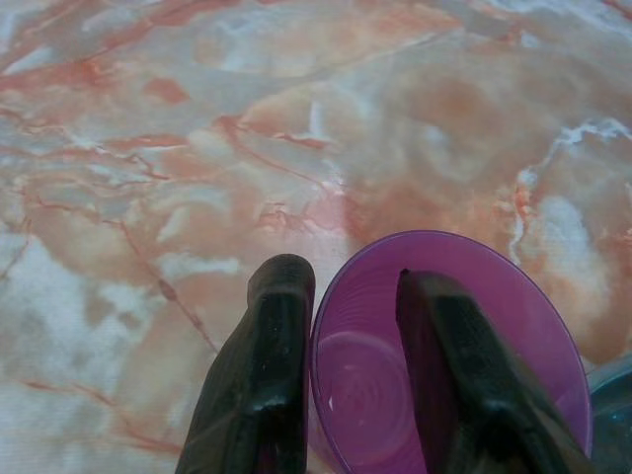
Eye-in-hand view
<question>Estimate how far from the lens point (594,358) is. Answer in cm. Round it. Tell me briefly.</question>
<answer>That's 19 centimetres.</answer>
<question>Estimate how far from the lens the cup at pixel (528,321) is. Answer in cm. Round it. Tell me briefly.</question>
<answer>That's 11 centimetres.</answer>
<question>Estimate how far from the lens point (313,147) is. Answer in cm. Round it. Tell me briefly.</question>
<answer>That's 24 centimetres.</answer>
